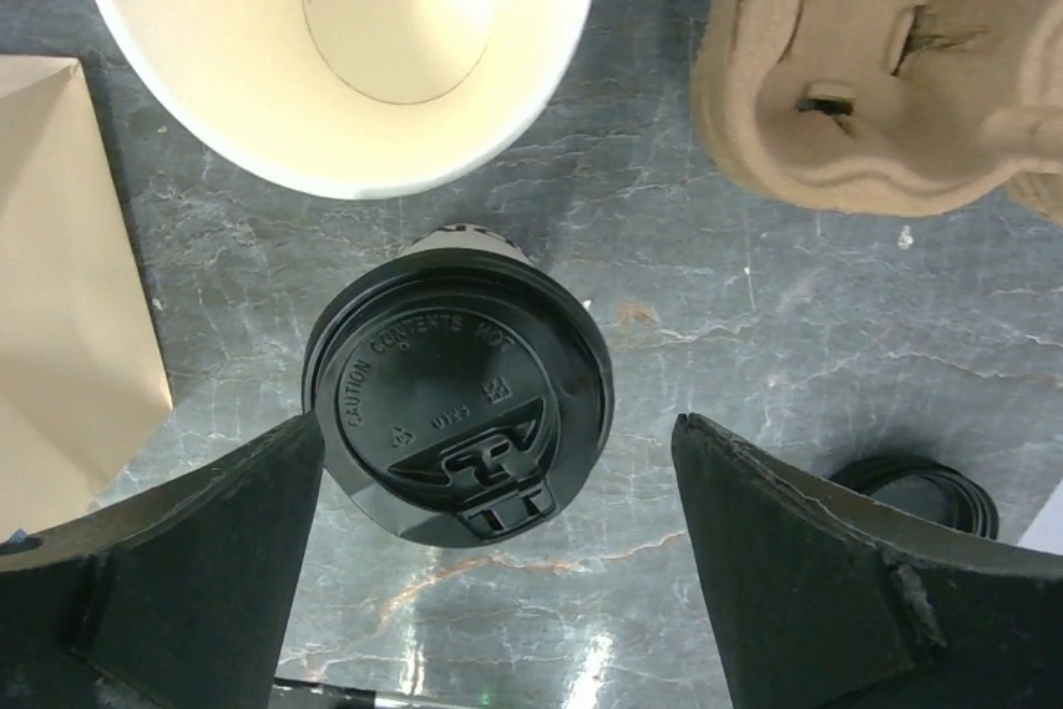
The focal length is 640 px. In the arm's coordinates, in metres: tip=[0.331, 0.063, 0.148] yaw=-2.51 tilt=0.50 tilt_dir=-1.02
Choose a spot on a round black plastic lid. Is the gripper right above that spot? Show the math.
Round black plastic lid: pixel (456, 396)
Going straight down, the gripper lands at: (493, 390)
Offset right in the image ≈ -0.010 m
Offset up in the image ≈ -0.002 m
Image right, in the arm's axes = (cos(yaw), sin(yaw)) = (cos(-2.51), sin(-2.51)) = (-0.807, -0.590)
Image up, in the arm's axes = (-sin(yaw), cos(yaw)) = (0.590, -0.807)
Move = offset right × image right + offset up × image up = -0.010 × (-0.807, -0.590) + (-0.002) × (0.590, -0.807) = (0.007, 0.008) m
Goal = tip + move = (0.331, 0.063) + (0.007, 0.008) = (0.338, 0.071) m
Distance to move = √(0.007² + 0.008²) = 0.011 m
Lined up (within 0.02 m)? 0.011 < 0.02, so yes
